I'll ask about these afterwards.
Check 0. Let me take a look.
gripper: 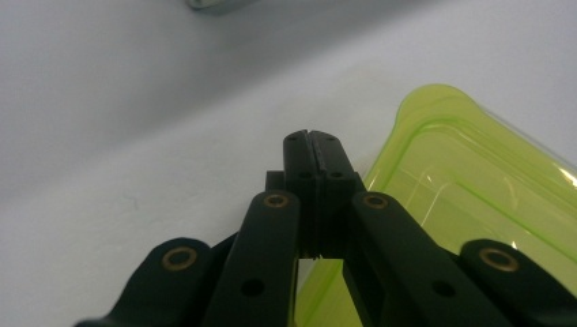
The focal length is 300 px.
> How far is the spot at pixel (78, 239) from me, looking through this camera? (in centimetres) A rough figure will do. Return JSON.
{"value_cm": 13}
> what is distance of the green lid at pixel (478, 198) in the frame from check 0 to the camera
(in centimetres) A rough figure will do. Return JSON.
{"value_cm": 15}
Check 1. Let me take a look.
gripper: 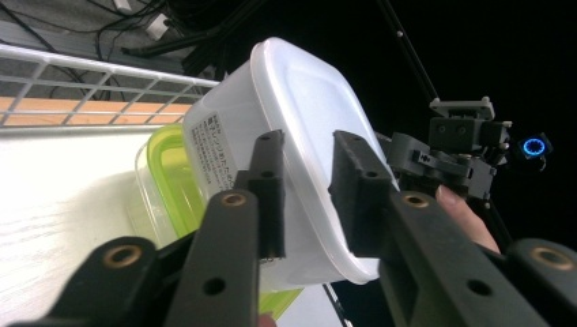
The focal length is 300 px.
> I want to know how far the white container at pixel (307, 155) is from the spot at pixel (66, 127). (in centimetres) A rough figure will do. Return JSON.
{"value_cm": 14}
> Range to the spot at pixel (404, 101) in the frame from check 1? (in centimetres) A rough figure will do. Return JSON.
{"value_cm": 116}
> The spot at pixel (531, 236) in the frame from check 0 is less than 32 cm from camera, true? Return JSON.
{"value": true}
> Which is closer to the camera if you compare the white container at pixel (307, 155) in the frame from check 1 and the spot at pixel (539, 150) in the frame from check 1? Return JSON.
{"value": "white container at pixel (307, 155) in the frame from check 1"}
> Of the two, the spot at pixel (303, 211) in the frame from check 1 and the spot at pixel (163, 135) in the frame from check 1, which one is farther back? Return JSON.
{"value": "spot at pixel (163, 135) in the frame from check 1"}
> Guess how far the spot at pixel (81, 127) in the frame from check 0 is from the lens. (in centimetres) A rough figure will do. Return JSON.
{"value_cm": 13}
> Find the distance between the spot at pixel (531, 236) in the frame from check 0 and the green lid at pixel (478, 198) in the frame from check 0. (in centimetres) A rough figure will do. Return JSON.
{"value_cm": 3}
